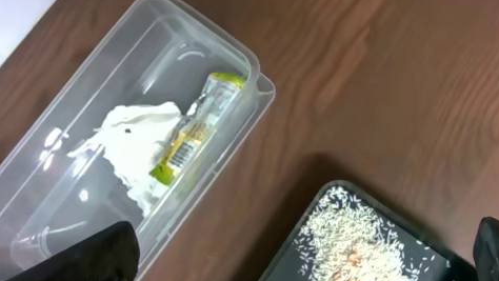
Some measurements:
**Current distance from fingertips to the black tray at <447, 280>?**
Roughly 337 millimetres.

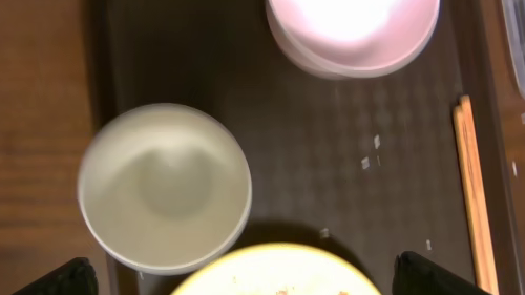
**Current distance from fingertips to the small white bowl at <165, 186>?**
Roughly 144 millimetres.

